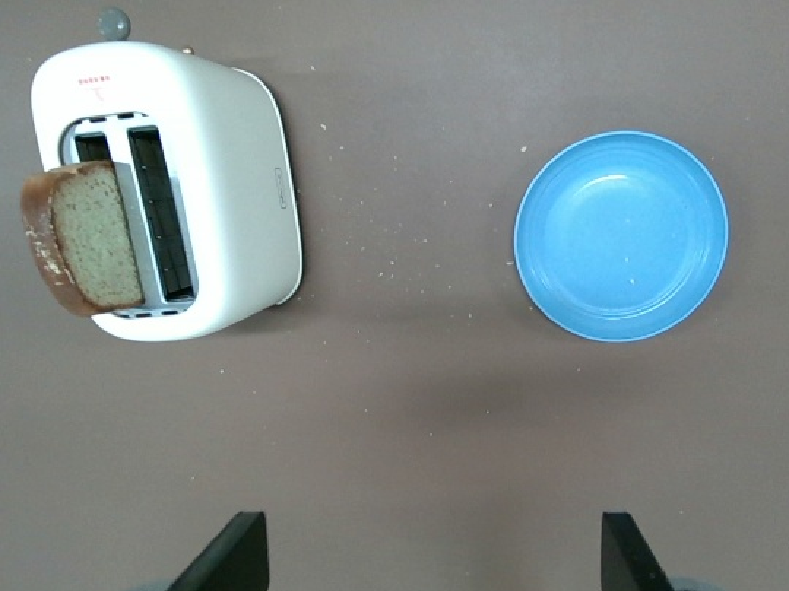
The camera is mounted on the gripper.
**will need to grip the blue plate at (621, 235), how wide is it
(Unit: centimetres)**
19.9 cm.

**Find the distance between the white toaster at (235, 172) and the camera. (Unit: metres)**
0.447 m.

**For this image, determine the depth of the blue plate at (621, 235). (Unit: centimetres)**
54.9 cm.

